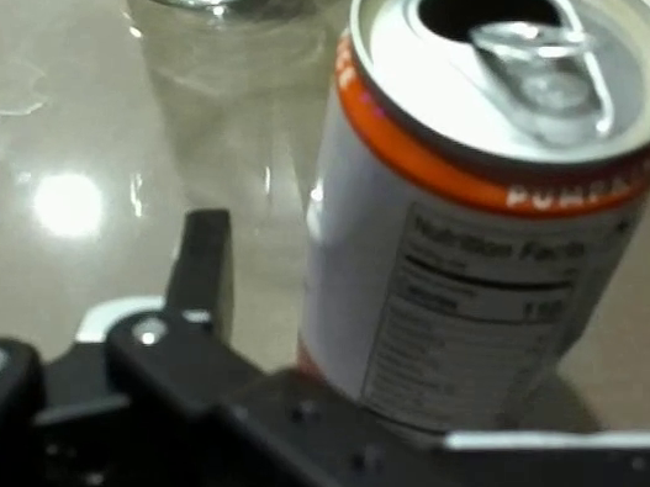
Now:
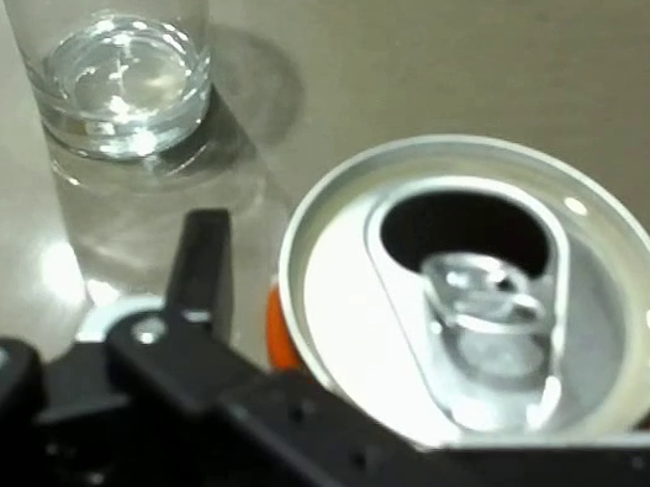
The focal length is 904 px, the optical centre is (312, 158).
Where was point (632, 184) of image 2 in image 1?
out of view
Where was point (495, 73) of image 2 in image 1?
out of view
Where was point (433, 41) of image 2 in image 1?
out of view
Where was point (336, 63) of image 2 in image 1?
out of view
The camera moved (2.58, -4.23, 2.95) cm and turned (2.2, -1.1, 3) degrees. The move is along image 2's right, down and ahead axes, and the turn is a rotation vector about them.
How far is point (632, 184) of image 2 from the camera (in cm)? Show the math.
Match in image 1: out of view, so can't triangulate
Depth ≈ 31.5 cm
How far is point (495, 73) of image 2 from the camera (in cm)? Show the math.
Match in image 1: out of view, so can't triangulate
Depth ≈ 35.3 cm
